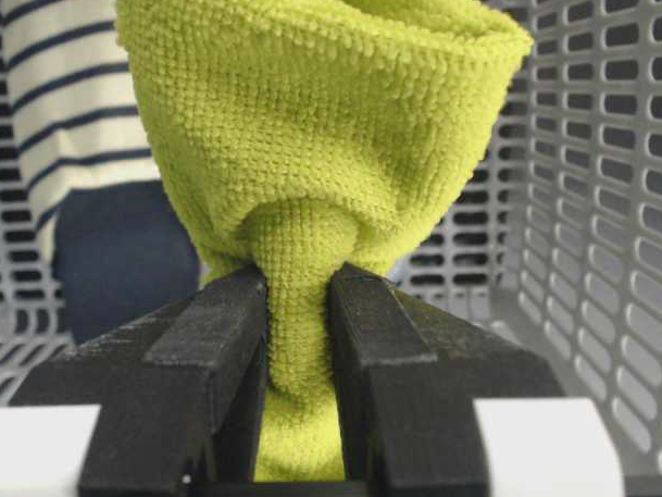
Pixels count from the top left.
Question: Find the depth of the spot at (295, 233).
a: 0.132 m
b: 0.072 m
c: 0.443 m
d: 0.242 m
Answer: a

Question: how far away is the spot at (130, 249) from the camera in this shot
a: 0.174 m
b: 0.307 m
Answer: b

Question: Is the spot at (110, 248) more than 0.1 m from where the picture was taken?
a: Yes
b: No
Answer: a

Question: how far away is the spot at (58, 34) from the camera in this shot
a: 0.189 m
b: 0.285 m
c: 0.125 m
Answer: b

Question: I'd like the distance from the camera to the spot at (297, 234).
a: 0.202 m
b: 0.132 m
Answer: b

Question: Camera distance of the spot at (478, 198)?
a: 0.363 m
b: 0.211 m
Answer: a

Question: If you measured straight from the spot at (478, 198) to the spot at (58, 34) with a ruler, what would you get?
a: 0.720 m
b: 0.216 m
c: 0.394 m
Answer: b

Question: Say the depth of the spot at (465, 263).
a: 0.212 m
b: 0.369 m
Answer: b

